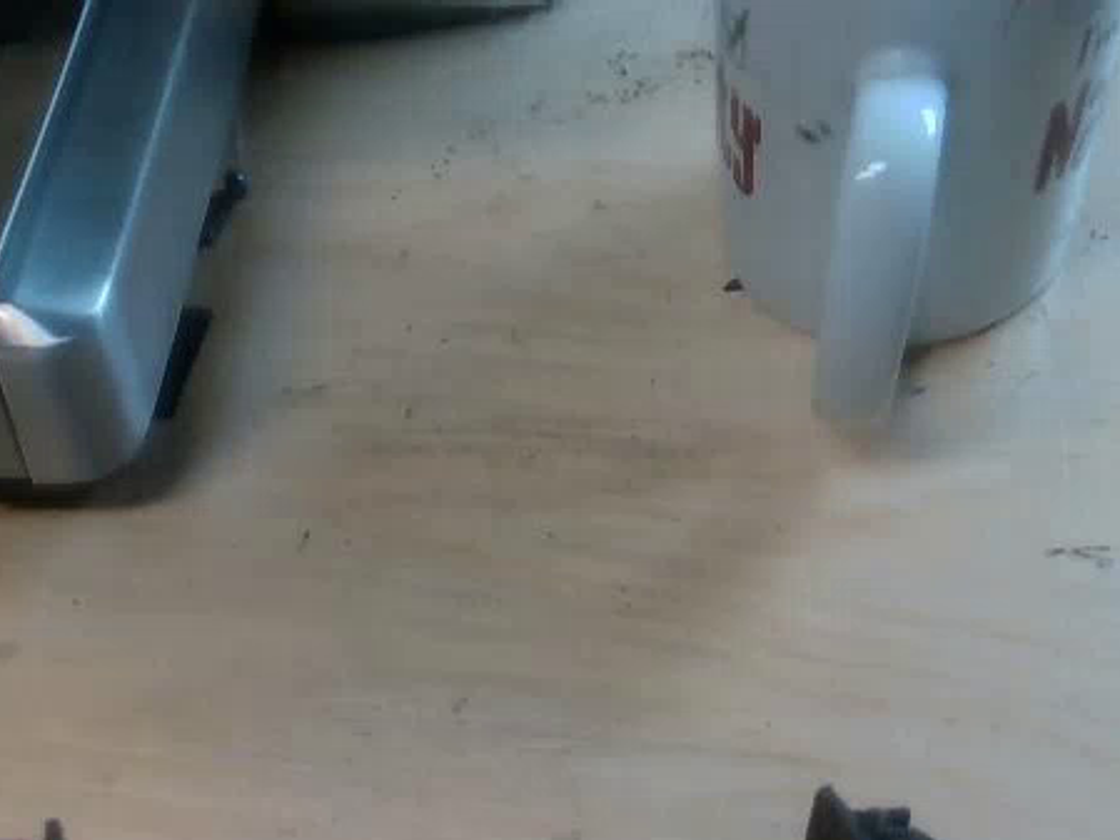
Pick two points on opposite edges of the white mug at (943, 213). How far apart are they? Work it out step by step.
True span ≈ 7.4 cm
Opposite edges: (727, 213), (1078, 213)
Span in the image = 1078 - 727 = 351 px
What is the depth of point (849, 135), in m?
0.281
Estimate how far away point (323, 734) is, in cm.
32.0
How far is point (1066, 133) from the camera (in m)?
0.301
